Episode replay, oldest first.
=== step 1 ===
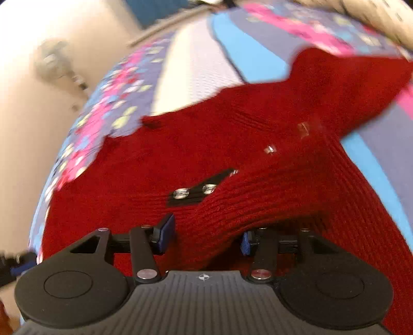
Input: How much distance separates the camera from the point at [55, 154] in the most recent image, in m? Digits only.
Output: 1.259
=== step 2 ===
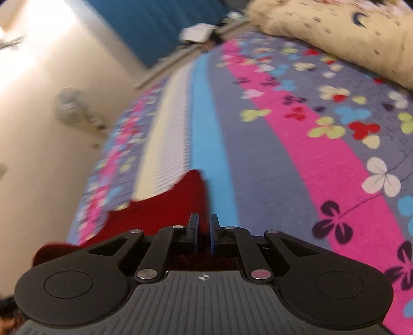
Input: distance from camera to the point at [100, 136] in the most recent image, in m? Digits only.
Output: 2.105
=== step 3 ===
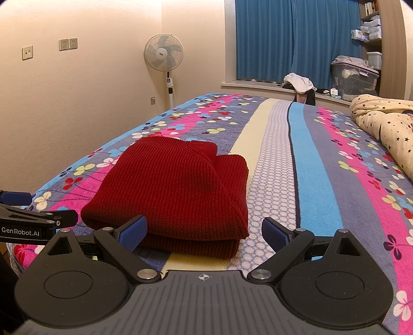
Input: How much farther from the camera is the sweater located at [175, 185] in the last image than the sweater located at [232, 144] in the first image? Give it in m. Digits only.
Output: 0.057
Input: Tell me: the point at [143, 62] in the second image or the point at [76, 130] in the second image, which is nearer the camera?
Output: point at [76, 130] in the second image
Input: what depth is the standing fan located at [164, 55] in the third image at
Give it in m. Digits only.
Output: 1.714
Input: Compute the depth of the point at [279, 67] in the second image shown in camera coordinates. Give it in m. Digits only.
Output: 0.578
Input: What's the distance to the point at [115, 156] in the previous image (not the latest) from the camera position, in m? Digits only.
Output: 0.869
